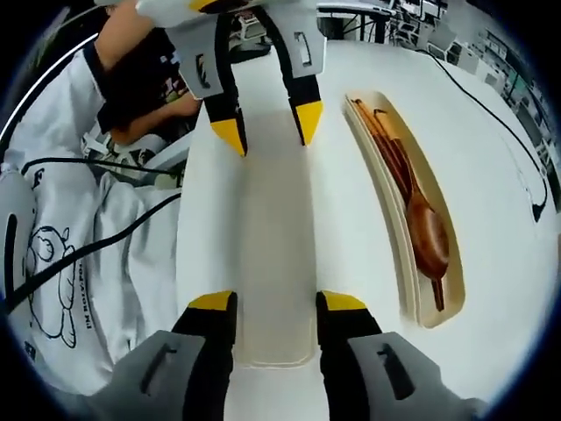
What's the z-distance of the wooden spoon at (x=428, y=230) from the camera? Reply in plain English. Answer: The distance from the camera to the wooden spoon at (x=428, y=230) is 0.10 meters.
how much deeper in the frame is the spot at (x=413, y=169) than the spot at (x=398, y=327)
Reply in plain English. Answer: Measured from the camera, the spot at (x=413, y=169) sits behind the spot at (x=398, y=327) by 0.03 meters.
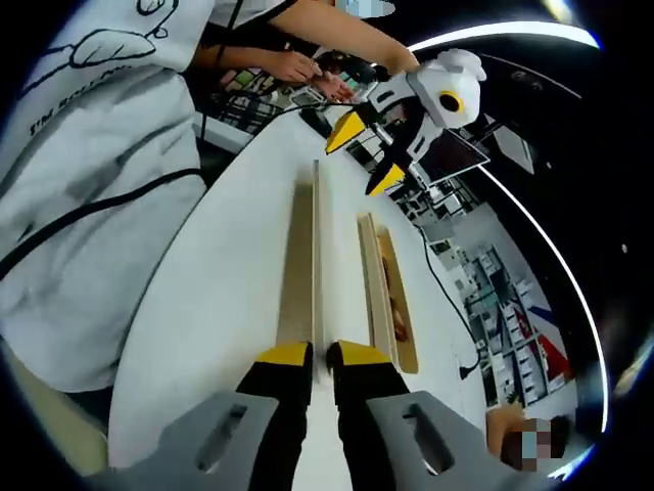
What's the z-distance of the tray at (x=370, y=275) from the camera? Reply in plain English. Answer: The distance from the camera to the tray at (x=370, y=275) is 0.25 meters.
